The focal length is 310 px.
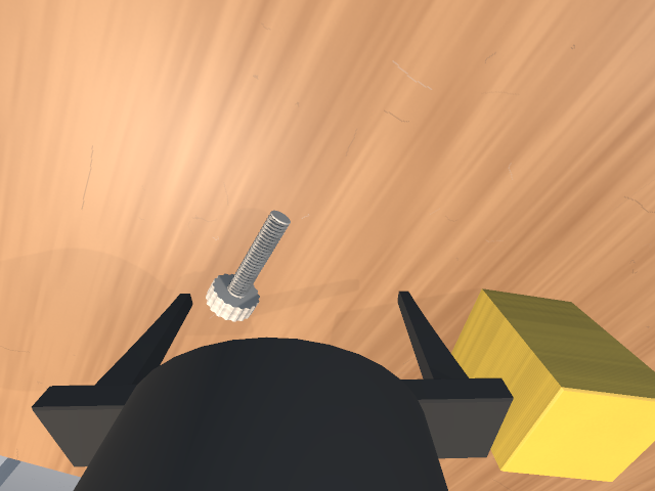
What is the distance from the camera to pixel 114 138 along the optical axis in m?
0.10

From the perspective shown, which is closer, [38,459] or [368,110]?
[368,110]

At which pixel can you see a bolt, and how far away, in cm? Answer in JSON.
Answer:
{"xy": [235, 292], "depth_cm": 11.6}

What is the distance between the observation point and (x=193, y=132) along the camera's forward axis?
10.2 cm

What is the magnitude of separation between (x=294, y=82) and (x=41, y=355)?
0.17 meters

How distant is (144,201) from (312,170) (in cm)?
6.3

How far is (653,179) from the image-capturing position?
0.11m

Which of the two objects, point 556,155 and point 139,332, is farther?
point 139,332

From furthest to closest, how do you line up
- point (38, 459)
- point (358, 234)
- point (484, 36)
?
point (38, 459) → point (358, 234) → point (484, 36)

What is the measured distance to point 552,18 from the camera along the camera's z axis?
0.292 ft

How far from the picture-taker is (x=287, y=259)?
124mm

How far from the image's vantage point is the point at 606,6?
88 millimetres

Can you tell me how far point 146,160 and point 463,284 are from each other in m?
0.13

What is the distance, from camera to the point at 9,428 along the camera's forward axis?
17.0 centimetres

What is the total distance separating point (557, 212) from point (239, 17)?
127 millimetres

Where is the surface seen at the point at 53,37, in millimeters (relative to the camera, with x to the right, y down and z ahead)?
(-81, -62, 90)

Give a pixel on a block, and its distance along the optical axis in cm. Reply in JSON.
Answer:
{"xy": [559, 387], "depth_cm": 8.7}

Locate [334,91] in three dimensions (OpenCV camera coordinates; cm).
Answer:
(0.2, -4.9, 9.7)

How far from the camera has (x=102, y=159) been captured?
10.6 centimetres
